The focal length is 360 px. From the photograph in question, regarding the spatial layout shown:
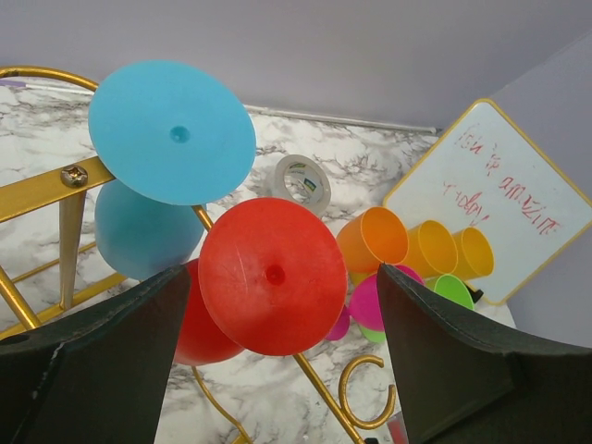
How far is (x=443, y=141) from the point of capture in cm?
68.5

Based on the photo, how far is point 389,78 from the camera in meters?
0.700

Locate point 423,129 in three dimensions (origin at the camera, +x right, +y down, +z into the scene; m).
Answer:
(0.327, -0.257, 0.951)

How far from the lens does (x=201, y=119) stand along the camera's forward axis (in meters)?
0.182

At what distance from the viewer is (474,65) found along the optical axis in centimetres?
73.5

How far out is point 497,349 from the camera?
64mm

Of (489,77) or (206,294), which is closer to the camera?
(206,294)

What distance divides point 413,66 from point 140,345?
722mm

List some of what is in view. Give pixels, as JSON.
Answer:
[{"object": "red wine glass", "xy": [275, 274]}, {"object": "wine glass rack", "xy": [71, 245]}, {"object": "blue glass", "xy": [171, 132]}]

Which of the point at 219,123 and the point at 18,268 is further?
the point at 18,268

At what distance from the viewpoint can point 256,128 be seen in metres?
0.652

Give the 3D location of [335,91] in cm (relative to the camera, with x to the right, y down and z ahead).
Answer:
(7.0, -26.1, 69.8)

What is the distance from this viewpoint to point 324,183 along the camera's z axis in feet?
2.068

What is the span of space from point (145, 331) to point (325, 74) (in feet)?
2.028

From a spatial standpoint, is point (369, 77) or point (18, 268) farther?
point (369, 77)

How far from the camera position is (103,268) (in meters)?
0.442

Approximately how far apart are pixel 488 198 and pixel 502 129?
0.133 meters

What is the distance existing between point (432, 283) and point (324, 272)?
377 mm
